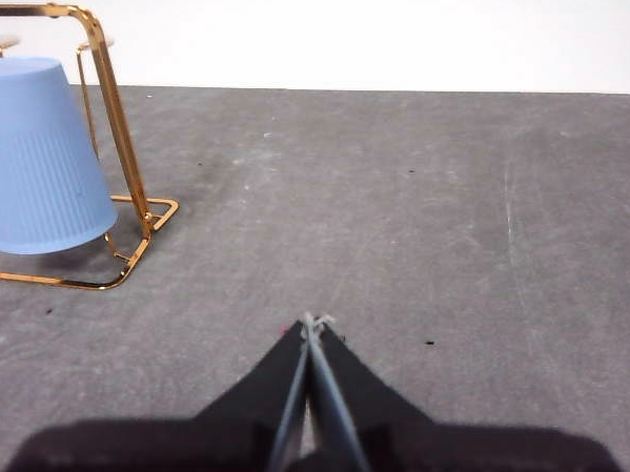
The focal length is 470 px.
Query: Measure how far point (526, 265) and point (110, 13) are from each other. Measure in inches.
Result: 26.6 inches
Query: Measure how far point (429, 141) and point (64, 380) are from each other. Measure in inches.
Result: 17.4 inches
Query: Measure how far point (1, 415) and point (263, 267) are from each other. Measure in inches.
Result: 7.1 inches
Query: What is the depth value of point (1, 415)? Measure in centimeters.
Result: 24.8 centimeters
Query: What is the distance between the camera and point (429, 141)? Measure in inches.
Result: 21.8 inches
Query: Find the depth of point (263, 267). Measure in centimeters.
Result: 35.5 centimeters
